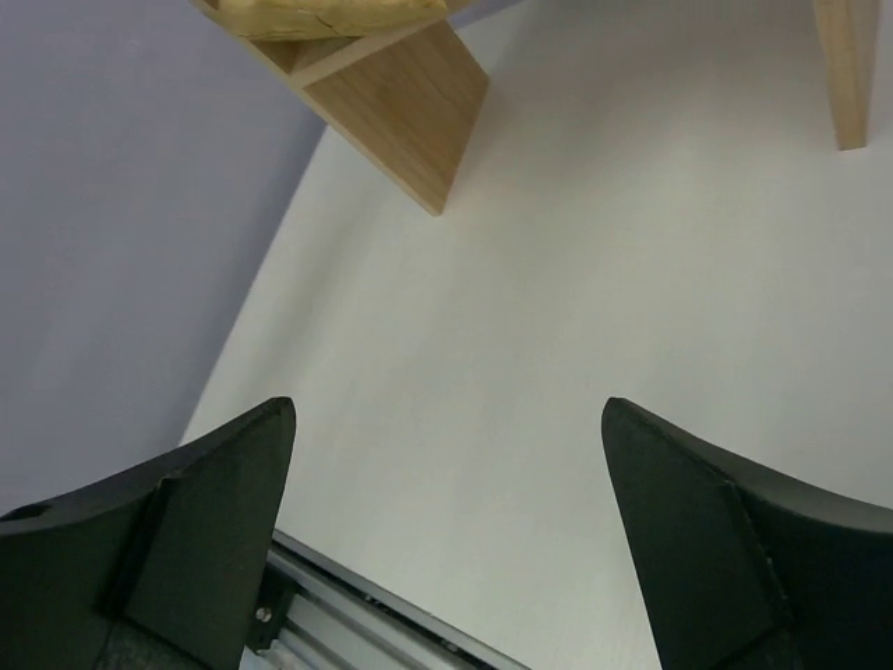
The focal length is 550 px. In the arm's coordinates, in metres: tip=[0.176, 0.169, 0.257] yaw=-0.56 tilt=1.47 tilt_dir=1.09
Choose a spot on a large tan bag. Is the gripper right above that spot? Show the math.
Large tan bag: at (258, 20)
Where the gripper would land: (716, 554)
Error right in the picture ≈ -0.144 m
Error up in the picture ≈ 0.337 m
Picture right, in the arm's axes = (cos(yaw), sin(yaw)) = (cos(-0.56), sin(-0.56)) = (0.847, -0.531)
Picture up, in the arm's axes = (-sin(yaw), cos(yaw)) = (0.531, 0.847)
Move = error right × picture right + error up × picture up = -0.144 × (0.847, -0.531) + 0.337 × (0.531, 0.847) = (0.057, 0.362) m
Goal = tip + move = (0.176, 0.169) + (0.057, 0.362) = (0.233, 0.531) m
Length of the move = √(0.057² + 0.362²) = 0.366 m
Lined up (within 0.02 m)? 0.366 ≥ 0.02, so no
